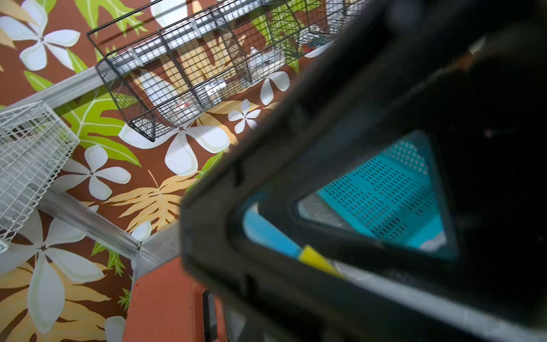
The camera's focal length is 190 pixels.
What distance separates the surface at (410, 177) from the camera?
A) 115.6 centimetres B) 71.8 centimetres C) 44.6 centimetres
C
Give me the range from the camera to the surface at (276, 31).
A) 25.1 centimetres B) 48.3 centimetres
B
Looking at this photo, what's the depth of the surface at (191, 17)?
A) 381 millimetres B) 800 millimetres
A
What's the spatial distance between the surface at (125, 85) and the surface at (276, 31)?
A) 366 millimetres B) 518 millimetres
A
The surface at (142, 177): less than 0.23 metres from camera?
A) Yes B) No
B
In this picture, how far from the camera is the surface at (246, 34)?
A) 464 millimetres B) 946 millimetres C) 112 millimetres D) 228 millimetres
A
